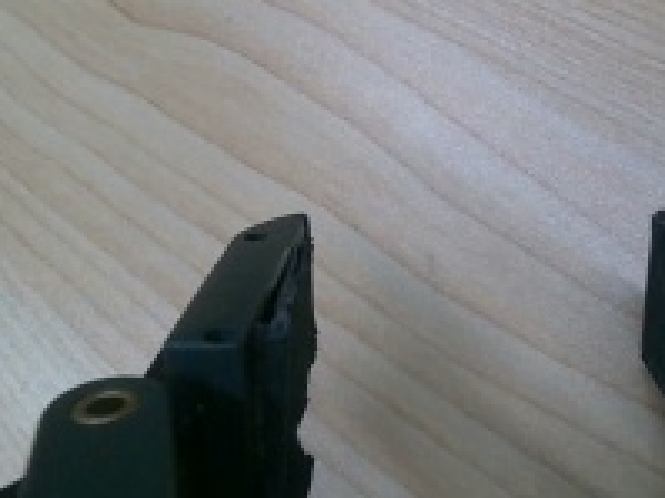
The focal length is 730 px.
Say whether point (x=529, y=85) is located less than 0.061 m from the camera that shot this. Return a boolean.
False

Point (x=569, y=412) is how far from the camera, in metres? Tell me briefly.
Roughly 0.107 m.

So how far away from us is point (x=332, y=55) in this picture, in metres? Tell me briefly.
Around 0.149 m.

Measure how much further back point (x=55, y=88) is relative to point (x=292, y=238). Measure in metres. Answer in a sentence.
I'd say 0.076 m.

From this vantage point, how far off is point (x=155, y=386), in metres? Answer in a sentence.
That's 0.070 m.

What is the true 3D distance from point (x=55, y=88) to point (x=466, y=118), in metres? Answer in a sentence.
I'd say 0.094 m.

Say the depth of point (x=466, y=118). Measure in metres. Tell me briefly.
Close to 0.133 m.

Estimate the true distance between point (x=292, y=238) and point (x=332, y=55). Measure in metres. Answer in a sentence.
My estimate is 0.068 m.

